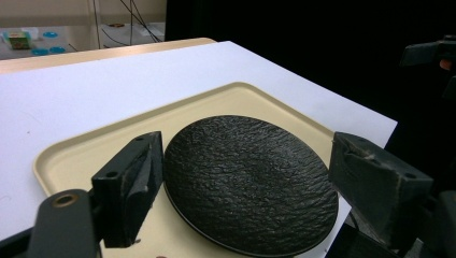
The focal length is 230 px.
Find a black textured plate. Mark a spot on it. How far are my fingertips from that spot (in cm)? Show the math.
Where the fingertips would meet: at (248, 144), depth ≈ 11.4 cm
Black textured plate: at (251, 192), depth ≈ 27.0 cm
Forward = object depth - fingertip depth = 27.0 - 11.4 = 15.6 cm
Right of the fingertips ≈ 1.7 cm
Down from the fingertips ≈ 6.6 cm
Distance = √(forward² + right² + down²) = √(15.6² + 1.7² + 6.6²) = 17.0 cm
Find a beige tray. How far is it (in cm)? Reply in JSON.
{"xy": [70, 161], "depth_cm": 26.4}
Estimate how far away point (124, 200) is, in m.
0.065
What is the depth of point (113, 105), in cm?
36.3
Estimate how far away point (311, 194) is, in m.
0.279
